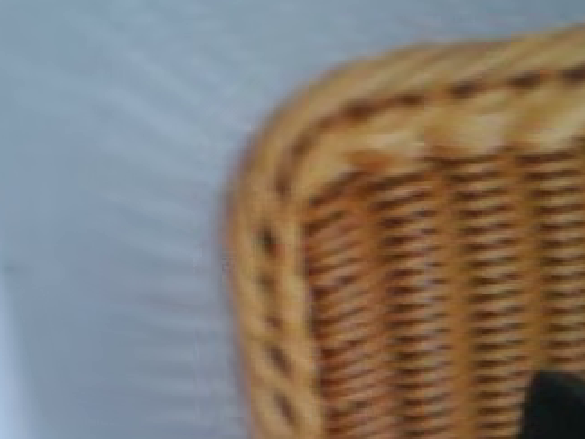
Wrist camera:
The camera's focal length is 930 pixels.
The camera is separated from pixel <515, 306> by 291 millimeters.
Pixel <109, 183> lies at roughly 268 millimeters from the camera.
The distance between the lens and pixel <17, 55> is 254 millimeters.
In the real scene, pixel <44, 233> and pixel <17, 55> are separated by 51 millimeters, point to point.
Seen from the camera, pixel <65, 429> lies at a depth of 280 millimeters.
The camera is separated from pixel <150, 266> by 276 millimeters.
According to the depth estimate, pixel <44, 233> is 266 millimeters from the camera.
